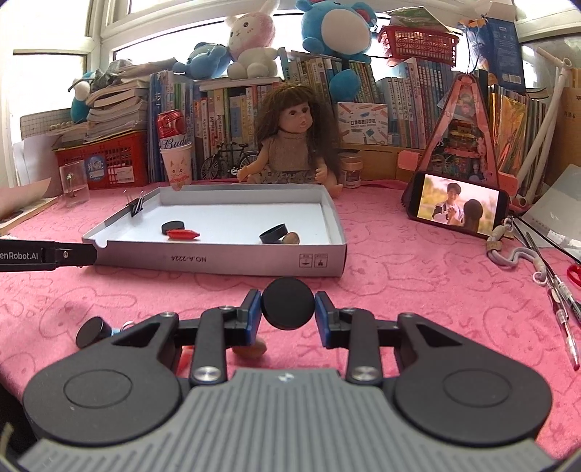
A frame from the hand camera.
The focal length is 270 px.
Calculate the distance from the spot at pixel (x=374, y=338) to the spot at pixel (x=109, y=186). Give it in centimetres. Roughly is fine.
Approx. 81cm

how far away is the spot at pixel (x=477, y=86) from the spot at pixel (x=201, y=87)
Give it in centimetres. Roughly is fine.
Approx. 60cm

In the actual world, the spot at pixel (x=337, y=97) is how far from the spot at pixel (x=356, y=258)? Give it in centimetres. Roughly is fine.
Approx. 43cm

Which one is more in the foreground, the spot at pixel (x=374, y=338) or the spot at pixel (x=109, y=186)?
The spot at pixel (x=374, y=338)

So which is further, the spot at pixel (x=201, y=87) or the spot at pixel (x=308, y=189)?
The spot at pixel (x=201, y=87)

